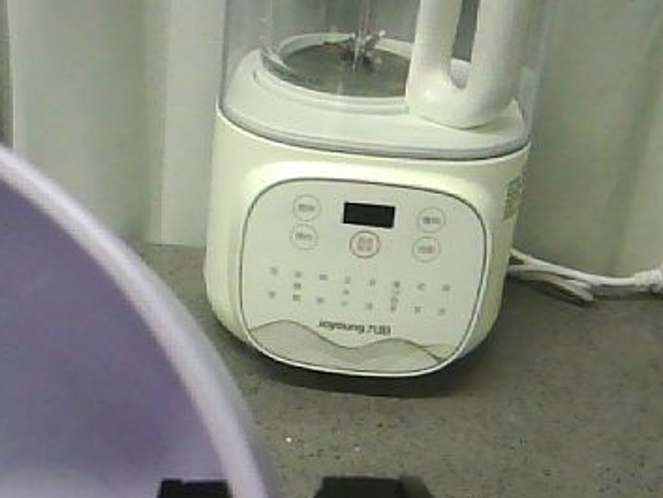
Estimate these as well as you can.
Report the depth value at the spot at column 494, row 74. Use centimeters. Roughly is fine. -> 54 cm.
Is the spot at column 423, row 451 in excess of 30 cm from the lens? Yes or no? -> Yes.
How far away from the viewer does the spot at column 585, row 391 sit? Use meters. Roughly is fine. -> 0.64 m.
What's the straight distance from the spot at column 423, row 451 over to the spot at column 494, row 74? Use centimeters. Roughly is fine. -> 23 cm.
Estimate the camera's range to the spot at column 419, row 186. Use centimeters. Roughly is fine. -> 54 cm.
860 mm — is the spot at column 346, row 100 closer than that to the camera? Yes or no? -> Yes.
